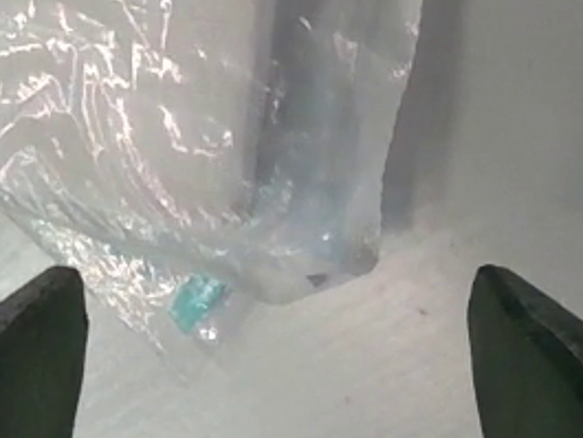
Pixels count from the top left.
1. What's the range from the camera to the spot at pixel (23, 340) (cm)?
I'd say 11 cm.
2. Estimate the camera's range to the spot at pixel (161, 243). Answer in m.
Its depth is about 0.19 m.
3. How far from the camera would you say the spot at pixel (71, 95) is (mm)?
The depth is 179 mm.
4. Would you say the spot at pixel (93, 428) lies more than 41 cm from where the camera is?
no
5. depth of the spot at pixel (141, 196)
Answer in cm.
18 cm.
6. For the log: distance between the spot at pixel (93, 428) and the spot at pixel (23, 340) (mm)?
roughly 123 mm
